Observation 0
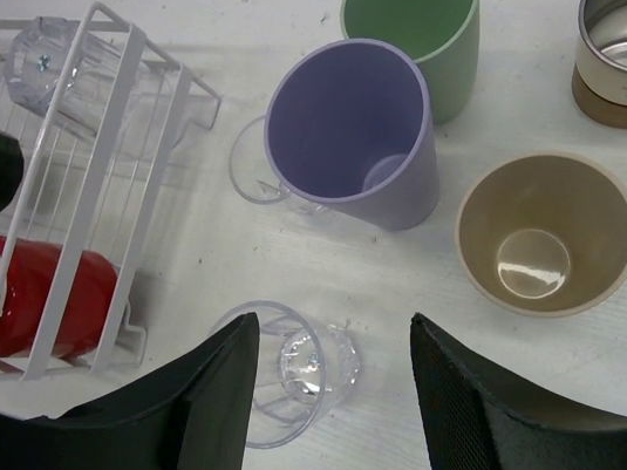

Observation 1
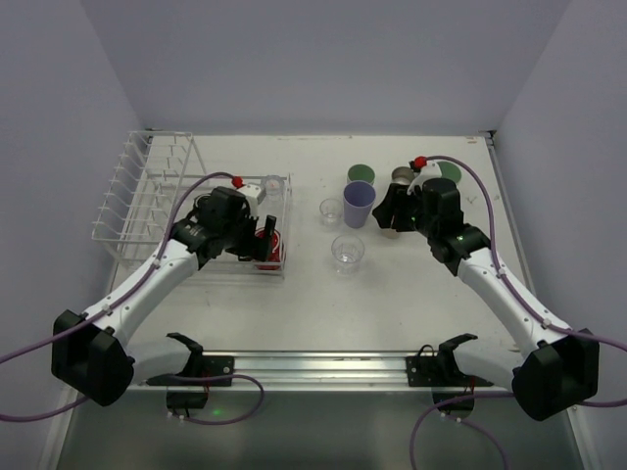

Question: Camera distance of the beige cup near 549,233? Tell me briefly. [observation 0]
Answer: Approximately 29.4 cm.

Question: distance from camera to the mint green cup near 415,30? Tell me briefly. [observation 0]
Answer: 31.9 cm, roughly.

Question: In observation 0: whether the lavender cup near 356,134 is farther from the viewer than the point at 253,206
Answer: no

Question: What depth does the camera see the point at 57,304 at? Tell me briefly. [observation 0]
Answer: 31.7 cm.

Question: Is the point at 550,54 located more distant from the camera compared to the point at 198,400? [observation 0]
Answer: yes

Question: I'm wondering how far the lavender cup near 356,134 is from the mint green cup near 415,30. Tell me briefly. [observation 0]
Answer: That's roughly 8.5 cm.

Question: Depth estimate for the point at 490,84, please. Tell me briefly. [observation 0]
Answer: 33.3 cm, roughly.

